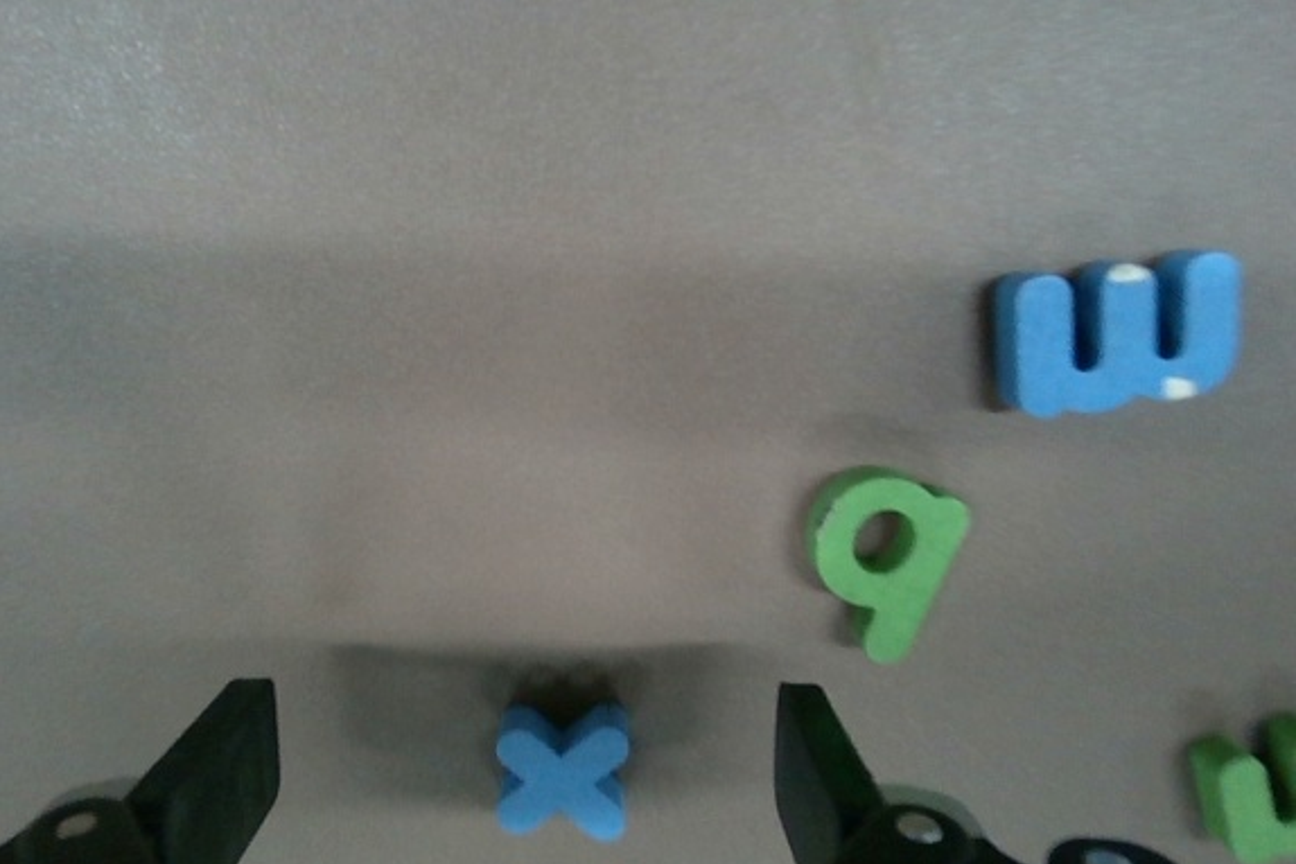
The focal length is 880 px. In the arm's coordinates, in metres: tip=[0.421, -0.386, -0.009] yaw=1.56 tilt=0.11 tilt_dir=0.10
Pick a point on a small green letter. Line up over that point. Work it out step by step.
Small green letter: at (892, 587)
Where the gripper would land: (525, 734)
Error right in the picture ≈ 0.065 m
Error up in the picture ≈ 0.032 m
Picture right, in the arm's axes = (cos(yaw), sin(yaw)) = (cos(1.56), sin(1.56)) = (0.011, 1.000)
Picture up, in the arm's axes = (-sin(yaw), cos(yaw)) = (-1.000, 0.011)
Move = error right × picture right + error up × picture up = 0.065 × (0.011, 1.000) + 0.032 × (-1.000, 0.011) = (-0.031, 0.065) m
New position = tip + move = (0.421, -0.386) + (-0.031, 0.065) = (0.390, -0.321) m
Length of the move = √((-0.031)² + 0.065²) = 0.072 m
Lined up to begin with (within 0.02 m)? 0.072 ≥ 0.02, so no
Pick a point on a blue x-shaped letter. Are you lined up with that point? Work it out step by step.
Blue x-shaped letter: at (561, 772)
Where the gripper would land: (525, 734)
Error right in the picture ≈ 0.006 m
Error up in the picture ≈ -0.004 m
Picture right, in the arm's axes = (cos(yaw), sin(yaw)) = (cos(1.56), sin(1.56)) = (0.011, 1.000)
Picture up, in the arm's axes = (-sin(yaw), cos(yaw)) = (-1.000, 0.011)
Move = error right × picture right + error up × picture up = 0.006 × (0.011, 1.000) + (-0.004) × (-1.000, 0.011) = (0.004, 0.006) m
New position = tip + move = (0.421, -0.386) + (0.004, 0.006) = (0.425, -0.380) m
Length of the move = √(0.004² + 0.006²) = 0.007 m
Lined up (within 0.02 m)? 0.007 < 0.02, so yes
